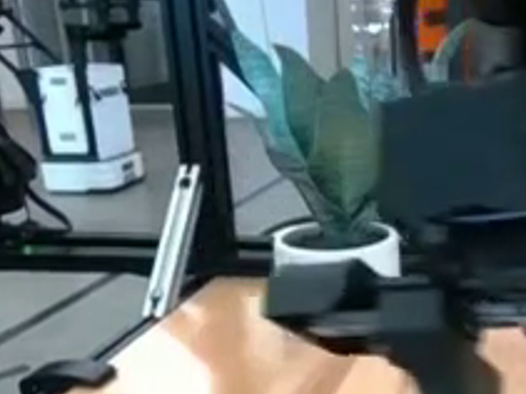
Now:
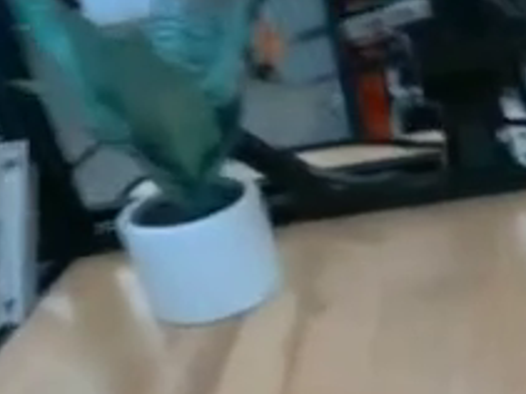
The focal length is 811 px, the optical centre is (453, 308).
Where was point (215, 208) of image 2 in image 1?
[360, 243]
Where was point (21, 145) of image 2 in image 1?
[198, 168]
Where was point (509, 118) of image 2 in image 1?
out of view
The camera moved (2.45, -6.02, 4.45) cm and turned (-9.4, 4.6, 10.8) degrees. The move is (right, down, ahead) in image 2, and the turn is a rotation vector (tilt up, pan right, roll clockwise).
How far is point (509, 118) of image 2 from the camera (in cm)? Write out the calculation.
Same point in image 1: out of view, so can't triangulate
Estimated depth: about 65.1 cm
